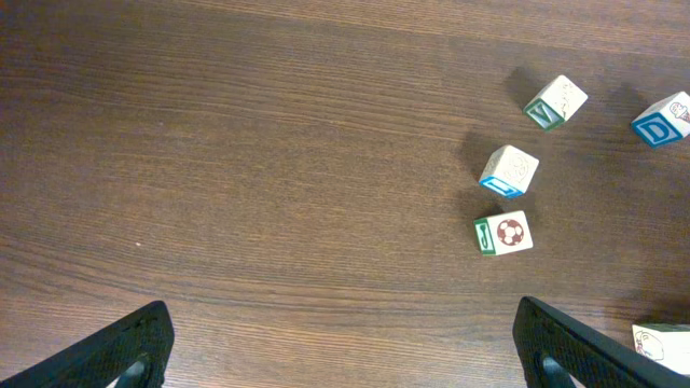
Pixel x=665, y=73 is further than pixel x=343, y=337 by how much? Tell me briefly. -> Looks like 4.5 cm.
What's the distance between pixel x=96, y=252 and pixel x=165, y=207? Tell me briefly. -> Somewhere around 6.8 cm.
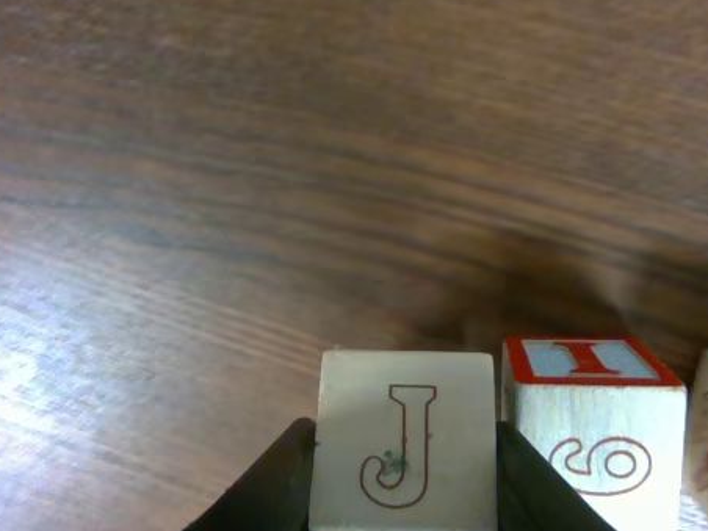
Pixel x=129, y=414 is further than pixel x=334, y=118 by how much? Tell me briefly. -> Looks like 2.3 cm.
What's the distance between pixel x=290, y=332 and pixel x=293, y=309? Tell me briefly. -> Somewhere around 0.6 cm.
